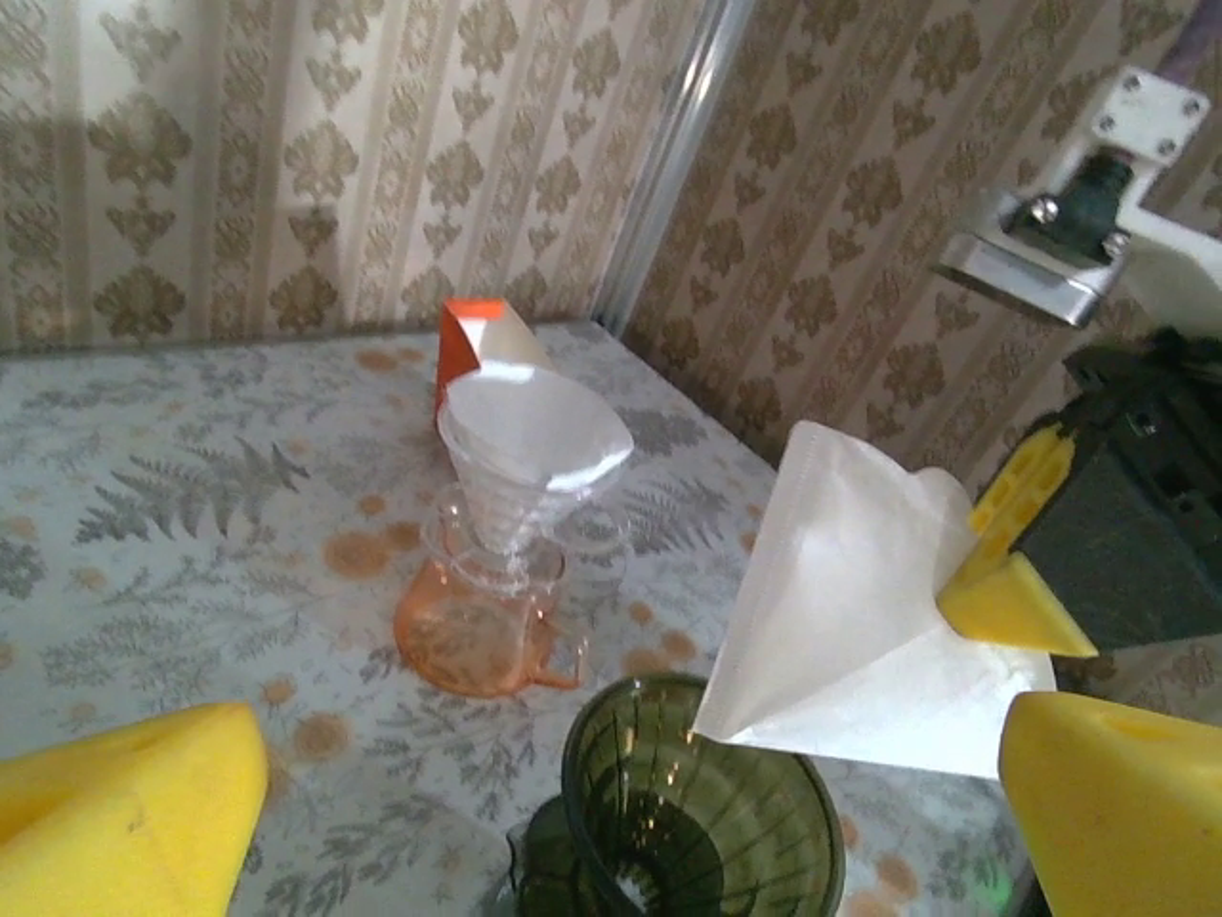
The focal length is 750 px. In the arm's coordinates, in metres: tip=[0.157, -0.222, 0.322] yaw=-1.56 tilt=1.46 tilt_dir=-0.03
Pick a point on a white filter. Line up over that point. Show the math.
White filter: pixel (535, 430)
Spot straight below the gripper: below the image
Gap right in the image ≈ -0.001 m
Gap up in the image ≈ 0.295 m
Image right, in the arm's axes = (cos(yaw), sin(yaw)) = (cos(-1.56), sin(-1.56)) = (0.011, -1.000)
Image up, in the arm's axes = (-sin(yaw), cos(yaw)) = (1.000, 0.011)
Move = gap right * image right + gap up * image up = -0.001 * (0.011, -1.000) + 0.295 * (1.000, 0.011) = (0.295, 0.004) m
Target = tip + move = (0.157, -0.222) + (0.295, 0.004) = (0.452, -0.218) m
Distance to move = sqrt(0.295^2 + 0.004^2) = 0.295 m
Lined up to begin with (within 0.02 m)? 0.295 >= 0.02, so no
